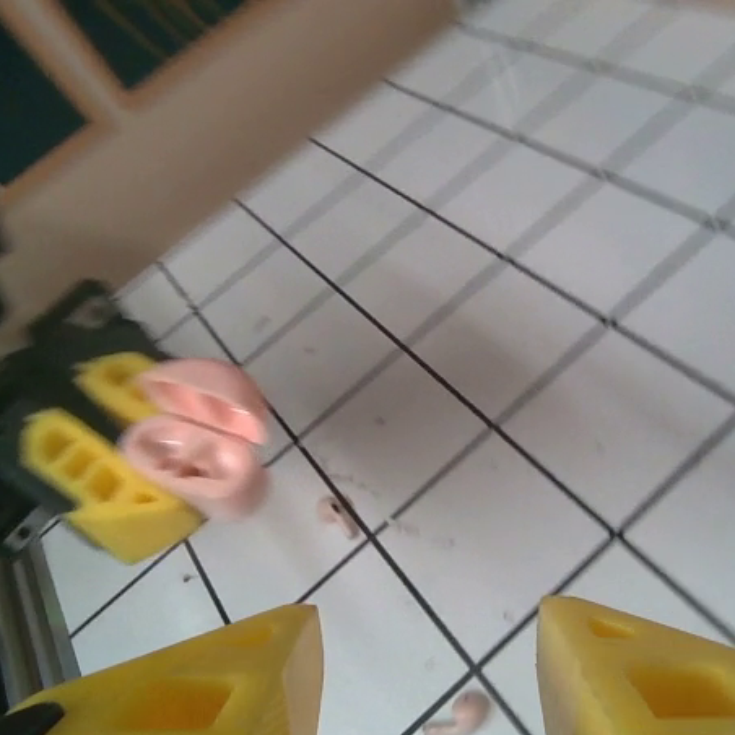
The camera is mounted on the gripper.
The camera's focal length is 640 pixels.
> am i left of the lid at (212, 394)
No
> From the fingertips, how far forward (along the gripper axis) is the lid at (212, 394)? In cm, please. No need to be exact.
Around 10cm forward.
